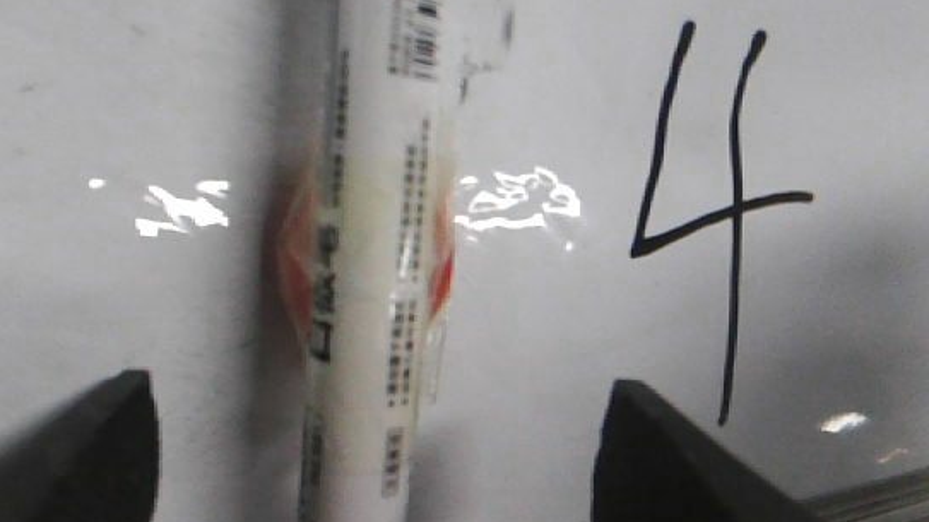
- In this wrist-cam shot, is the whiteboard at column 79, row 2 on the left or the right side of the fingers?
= left
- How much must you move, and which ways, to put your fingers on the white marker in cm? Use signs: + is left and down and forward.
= [-0.1, -3.6, 1.0]
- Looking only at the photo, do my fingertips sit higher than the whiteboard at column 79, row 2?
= no
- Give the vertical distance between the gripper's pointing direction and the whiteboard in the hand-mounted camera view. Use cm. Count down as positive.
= -5.6
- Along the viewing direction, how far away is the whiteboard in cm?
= 11.4
